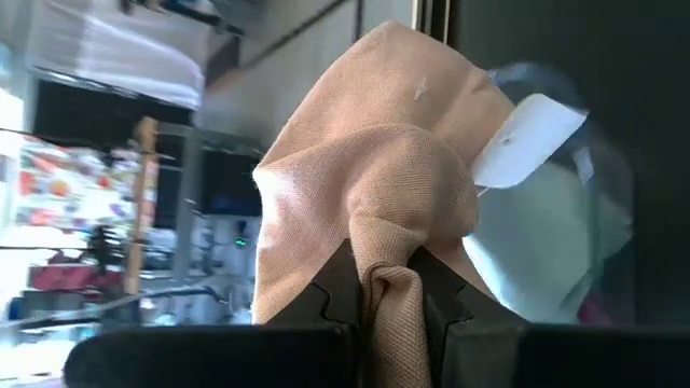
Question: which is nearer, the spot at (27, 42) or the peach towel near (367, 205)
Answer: peach towel near (367, 205)

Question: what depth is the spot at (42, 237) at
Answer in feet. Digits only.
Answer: 10.1

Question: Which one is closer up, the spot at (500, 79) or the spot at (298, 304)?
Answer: spot at (298, 304)

